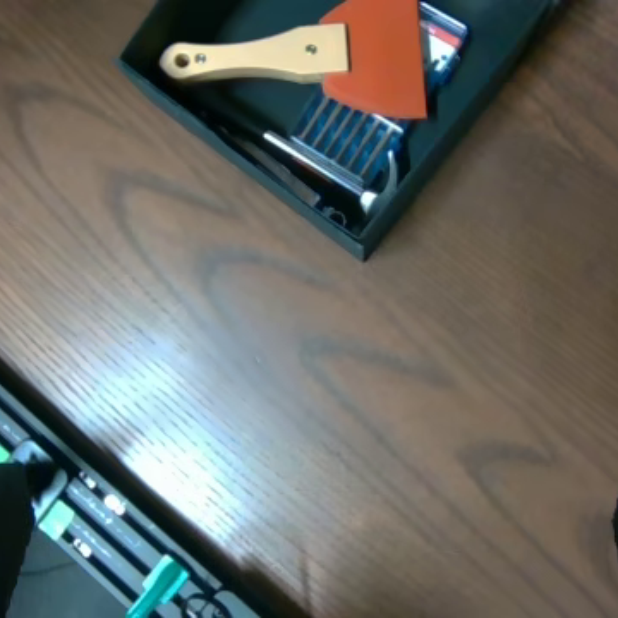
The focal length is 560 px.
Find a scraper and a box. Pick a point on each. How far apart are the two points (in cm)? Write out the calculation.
Scraper: pixel (356, 52), depth: about 37.8 cm
Box: pixel (225, 110), depth: about 40.2 cm
Offset across the image: about 9.7 cm
Depth offset = 40.2 - 37.8 = 2.4 cm
Distance = sqrt(offset across the image^2 + depth offset^2) = sqrt(9.7^2 + 2.4^2) = 10.0 cm
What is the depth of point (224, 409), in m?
0.411
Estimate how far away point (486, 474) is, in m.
0.386
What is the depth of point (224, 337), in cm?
41.4
